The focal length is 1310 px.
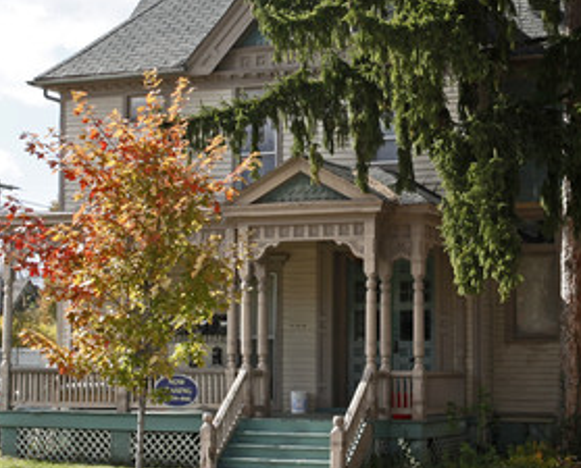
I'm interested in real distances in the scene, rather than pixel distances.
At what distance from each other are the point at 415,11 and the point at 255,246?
486cm

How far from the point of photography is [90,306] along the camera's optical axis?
1465 centimetres

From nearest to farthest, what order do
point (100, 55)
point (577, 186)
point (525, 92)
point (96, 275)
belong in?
1. point (96, 275)
2. point (577, 186)
3. point (525, 92)
4. point (100, 55)

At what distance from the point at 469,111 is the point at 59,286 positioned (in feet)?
27.8

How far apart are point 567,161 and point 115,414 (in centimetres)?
896

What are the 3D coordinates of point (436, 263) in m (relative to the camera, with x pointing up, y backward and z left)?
(-0.50, -22.40, -2.51)

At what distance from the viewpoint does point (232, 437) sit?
20.8 metres

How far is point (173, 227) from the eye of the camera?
1449 cm

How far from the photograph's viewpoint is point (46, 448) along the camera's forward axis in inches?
913

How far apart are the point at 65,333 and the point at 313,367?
5550mm

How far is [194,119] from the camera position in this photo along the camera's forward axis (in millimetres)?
20981

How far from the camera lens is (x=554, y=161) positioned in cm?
1898

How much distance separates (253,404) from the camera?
21.5 m

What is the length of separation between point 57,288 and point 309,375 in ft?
30.9

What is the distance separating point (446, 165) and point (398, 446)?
4.57 meters

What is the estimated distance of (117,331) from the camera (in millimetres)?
14450

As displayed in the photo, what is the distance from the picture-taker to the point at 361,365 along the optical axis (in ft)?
77.0

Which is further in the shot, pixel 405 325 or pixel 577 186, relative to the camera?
pixel 405 325

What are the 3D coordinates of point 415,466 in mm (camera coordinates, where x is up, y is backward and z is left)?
(-3551, -20016, -1911)

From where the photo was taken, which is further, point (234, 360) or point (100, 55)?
point (100, 55)

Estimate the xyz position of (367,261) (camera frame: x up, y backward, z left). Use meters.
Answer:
(-0.42, -20.56, -1.22)

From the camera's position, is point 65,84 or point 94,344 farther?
point 65,84

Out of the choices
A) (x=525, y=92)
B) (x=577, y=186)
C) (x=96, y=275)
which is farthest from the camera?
(x=525, y=92)
